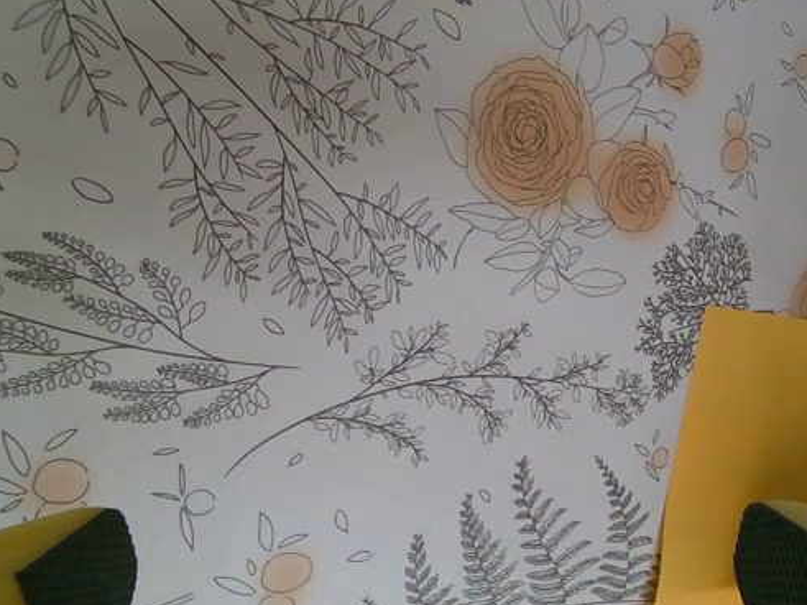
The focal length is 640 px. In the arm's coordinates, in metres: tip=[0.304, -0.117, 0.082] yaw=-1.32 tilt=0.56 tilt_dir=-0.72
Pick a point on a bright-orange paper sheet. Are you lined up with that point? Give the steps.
Bright-orange paper sheet: pixel (804, 411)
Where the gripper would land: (299, 406)
Error right in the picture ≈ 0.196 m
Error up in the picture ≈ -0.034 m
Picture right, in the arm's axes = (cos(yaw), sin(yaw)) = (cos(-1.32), sin(-1.32)) = (0.248, -0.969)
Picture up, in the arm's axes = (-sin(yaw), cos(yaw)) = (0.969, 0.248)
Move = error right × picture right + error up × picture up = 0.196 × (0.248, -0.969) + (-0.034) × (0.969, 0.248) = (0.016, -0.198) m
Goal = tip + move = (0.304, -0.117) + (0.016, -0.198) = (0.320, -0.315) m
Length of the move = √(0.016² + (-0.198)²) = 0.199 m
Lined up (within 0.02 m)? 0.199 ≥ 0.02, so no
